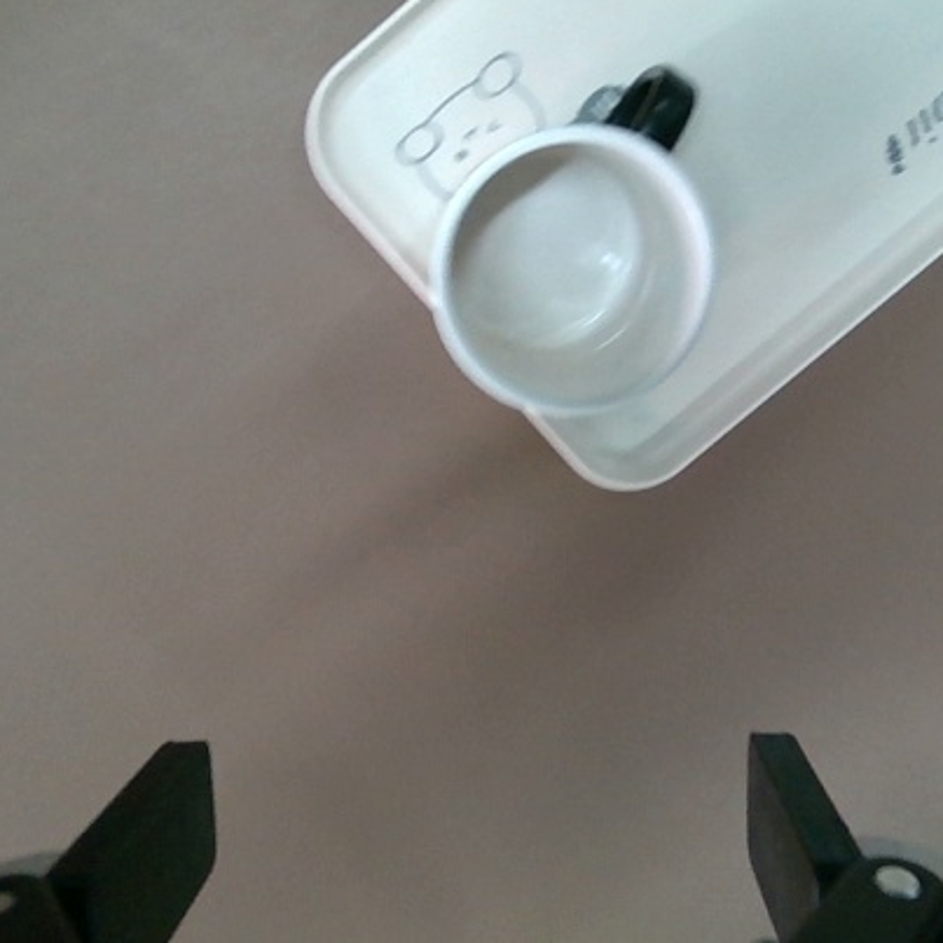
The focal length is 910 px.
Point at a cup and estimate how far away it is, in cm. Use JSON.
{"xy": [574, 242], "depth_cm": 38.3}
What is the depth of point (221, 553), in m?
0.398
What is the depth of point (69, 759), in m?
0.413
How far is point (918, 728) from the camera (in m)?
0.481
